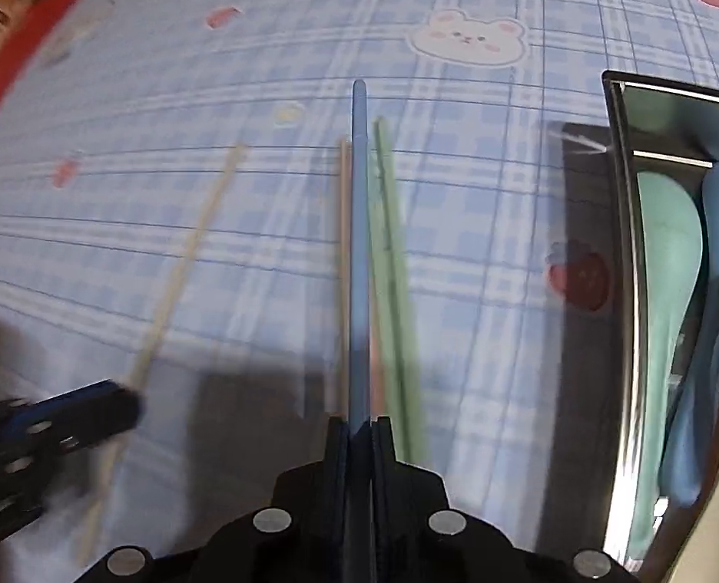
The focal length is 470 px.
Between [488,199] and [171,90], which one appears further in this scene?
[171,90]

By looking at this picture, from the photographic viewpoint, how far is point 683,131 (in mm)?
159

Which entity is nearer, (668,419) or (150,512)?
(668,419)

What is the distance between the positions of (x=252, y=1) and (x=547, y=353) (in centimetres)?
31.9

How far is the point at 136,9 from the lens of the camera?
0.366m

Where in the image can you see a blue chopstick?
[359,259]

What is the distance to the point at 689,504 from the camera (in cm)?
11.2

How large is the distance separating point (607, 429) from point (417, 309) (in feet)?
0.275

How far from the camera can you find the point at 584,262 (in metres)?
0.169

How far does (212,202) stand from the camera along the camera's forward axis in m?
0.228

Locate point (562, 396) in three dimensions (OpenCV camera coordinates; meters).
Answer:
(0.071, 0.037, 0.153)

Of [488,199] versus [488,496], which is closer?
[488,496]

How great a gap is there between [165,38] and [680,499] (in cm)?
42.3

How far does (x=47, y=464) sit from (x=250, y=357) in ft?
0.305

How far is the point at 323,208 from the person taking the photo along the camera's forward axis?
8.21 inches

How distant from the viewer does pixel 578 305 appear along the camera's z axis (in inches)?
6.43

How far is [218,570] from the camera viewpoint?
6.5cm

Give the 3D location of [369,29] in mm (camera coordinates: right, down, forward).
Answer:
(6, -158, 253)
